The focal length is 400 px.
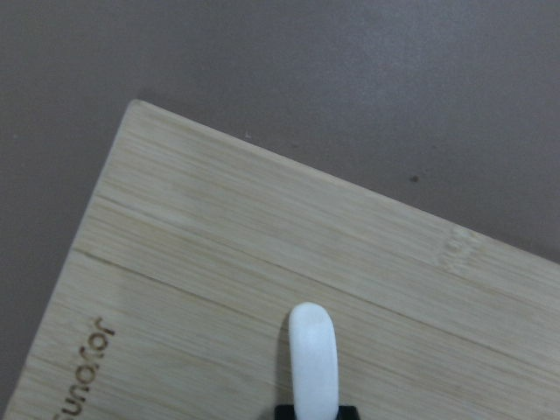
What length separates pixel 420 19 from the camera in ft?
0.587

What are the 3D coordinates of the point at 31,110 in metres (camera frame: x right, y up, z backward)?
(-0.107, 0.042, -0.173)

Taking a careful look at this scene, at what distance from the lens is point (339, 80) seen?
178 mm

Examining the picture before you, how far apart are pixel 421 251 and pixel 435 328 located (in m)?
0.031

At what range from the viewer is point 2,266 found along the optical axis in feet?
0.565

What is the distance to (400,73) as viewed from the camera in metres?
0.179

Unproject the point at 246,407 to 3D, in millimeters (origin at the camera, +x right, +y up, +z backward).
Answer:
(-14, -78, -159)

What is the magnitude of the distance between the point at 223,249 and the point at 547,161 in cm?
14.8

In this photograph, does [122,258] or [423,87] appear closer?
[122,258]

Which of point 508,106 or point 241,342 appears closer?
point 241,342

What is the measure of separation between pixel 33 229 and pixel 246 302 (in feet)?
0.319

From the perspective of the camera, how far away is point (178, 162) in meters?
0.159

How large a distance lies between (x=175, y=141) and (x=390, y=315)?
0.110 meters

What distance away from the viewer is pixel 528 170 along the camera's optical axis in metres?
0.180

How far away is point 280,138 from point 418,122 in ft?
0.202

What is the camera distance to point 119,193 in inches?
6.23

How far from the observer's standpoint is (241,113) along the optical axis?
0.578 feet

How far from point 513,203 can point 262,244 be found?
11.3 centimetres

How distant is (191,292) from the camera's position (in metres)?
0.159

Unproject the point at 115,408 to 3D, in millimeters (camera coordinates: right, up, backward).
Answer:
(-65, -78, -158)
